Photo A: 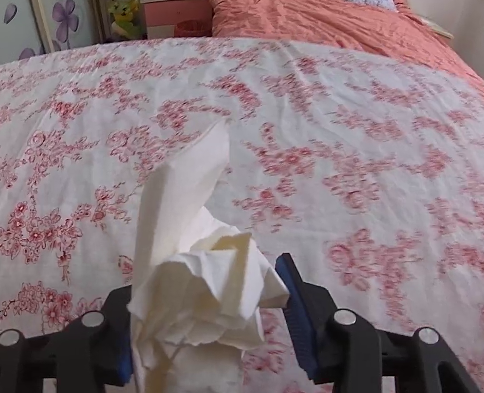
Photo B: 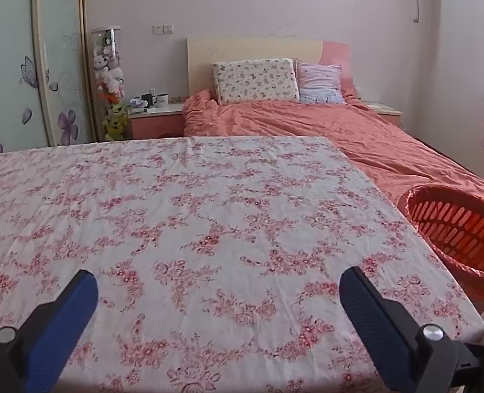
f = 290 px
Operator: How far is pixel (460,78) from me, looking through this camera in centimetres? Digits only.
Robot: 217.4
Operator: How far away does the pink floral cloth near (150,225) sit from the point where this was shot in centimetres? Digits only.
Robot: 36.3
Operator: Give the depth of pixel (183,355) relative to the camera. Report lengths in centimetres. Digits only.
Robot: 20.6
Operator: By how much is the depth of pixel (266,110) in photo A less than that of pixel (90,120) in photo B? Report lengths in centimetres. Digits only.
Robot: 199.4
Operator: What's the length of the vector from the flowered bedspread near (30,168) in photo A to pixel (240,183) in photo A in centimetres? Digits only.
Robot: 15.7
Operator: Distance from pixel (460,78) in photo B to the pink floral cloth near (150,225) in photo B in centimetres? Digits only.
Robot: 320.1
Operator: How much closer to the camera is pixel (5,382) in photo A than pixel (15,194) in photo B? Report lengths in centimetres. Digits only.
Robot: 37.8
